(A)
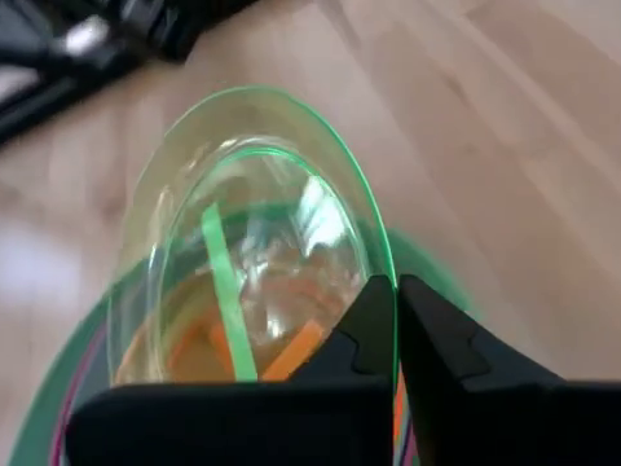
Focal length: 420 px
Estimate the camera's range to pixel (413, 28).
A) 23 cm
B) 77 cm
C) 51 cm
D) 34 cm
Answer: D) 34 cm
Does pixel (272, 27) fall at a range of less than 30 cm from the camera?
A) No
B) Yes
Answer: A) No
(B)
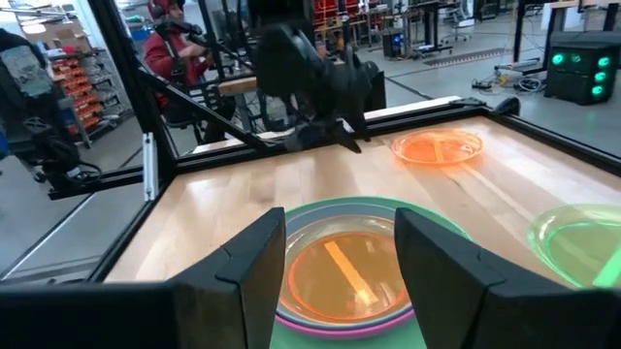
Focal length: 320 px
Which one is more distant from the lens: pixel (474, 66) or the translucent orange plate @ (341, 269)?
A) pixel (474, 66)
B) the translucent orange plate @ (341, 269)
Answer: A) pixel (474, 66)
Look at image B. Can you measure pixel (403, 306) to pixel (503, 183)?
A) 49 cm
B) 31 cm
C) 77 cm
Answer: B) 31 cm
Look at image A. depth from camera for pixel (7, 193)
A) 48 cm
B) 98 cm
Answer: A) 48 cm
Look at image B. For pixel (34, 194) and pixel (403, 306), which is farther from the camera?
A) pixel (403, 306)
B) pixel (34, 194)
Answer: B) pixel (34, 194)
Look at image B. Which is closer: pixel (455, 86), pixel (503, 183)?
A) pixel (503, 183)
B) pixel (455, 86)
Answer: A) pixel (503, 183)
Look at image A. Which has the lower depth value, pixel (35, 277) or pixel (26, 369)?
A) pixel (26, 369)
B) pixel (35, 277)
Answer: A) pixel (26, 369)
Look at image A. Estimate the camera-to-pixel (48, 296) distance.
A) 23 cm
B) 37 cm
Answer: B) 37 cm
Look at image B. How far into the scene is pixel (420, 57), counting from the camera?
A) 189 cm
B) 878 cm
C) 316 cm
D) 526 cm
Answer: D) 526 cm
